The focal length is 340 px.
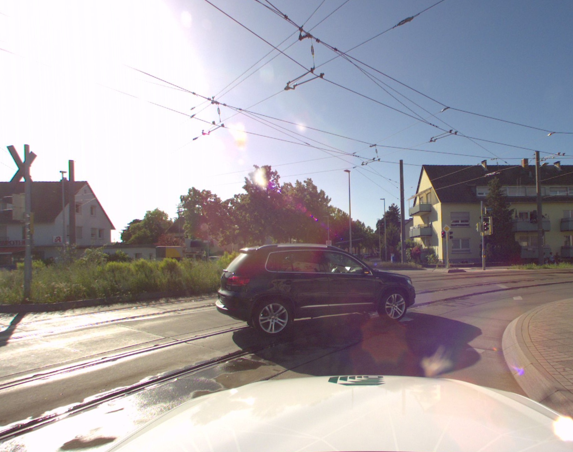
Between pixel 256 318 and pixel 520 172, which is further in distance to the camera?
pixel 520 172

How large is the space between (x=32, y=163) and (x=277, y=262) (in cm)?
939

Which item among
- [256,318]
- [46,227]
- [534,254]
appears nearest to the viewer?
[256,318]

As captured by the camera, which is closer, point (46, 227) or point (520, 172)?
point (520, 172)

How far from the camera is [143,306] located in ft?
34.8

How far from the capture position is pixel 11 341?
22.6ft

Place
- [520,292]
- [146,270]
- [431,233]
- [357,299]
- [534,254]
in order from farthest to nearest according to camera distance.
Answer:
[431,233] > [534,254] > [146,270] > [520,292] > [357,299]

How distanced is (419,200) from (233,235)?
33986 mm

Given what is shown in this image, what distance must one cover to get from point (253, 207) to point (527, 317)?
129 feet

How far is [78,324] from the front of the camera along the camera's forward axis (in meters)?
8.07

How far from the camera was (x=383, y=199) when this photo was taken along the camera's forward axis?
43871 mm

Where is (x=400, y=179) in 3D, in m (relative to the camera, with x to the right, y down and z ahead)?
(10.81, -4.34, 30.31)

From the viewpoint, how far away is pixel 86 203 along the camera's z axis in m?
46.4

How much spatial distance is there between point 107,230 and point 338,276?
162ft

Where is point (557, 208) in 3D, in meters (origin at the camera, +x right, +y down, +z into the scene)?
(29.14, -2.02, 31.45)

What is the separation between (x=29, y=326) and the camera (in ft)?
26.2

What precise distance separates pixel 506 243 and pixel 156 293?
2846cm

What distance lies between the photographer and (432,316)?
698 cm

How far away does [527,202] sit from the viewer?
31.7 metres

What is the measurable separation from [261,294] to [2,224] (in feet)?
149

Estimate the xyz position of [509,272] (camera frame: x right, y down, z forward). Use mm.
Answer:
(12428, 2527, 16551)

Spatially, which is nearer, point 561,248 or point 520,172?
point 561,248

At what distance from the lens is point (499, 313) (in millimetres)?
6891
